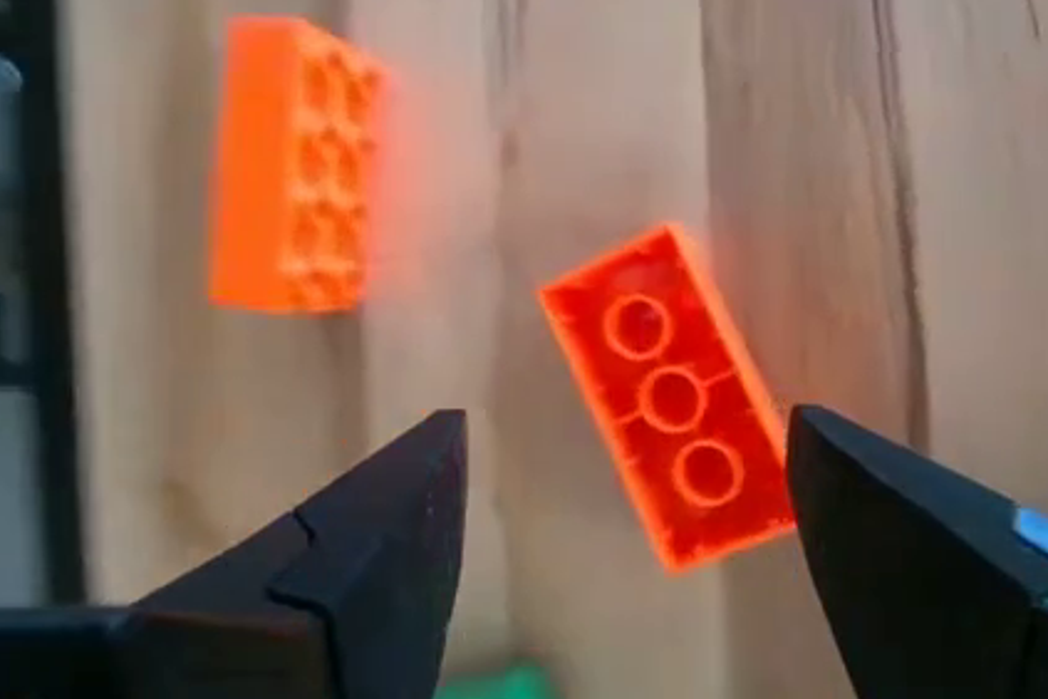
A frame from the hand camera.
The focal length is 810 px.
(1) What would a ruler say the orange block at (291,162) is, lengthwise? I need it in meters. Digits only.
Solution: 0.064
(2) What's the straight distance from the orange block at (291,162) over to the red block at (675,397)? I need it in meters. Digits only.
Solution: 0.094
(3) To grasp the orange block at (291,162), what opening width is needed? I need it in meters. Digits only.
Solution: 0.039
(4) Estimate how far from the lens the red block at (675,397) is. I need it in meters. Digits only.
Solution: 0.159
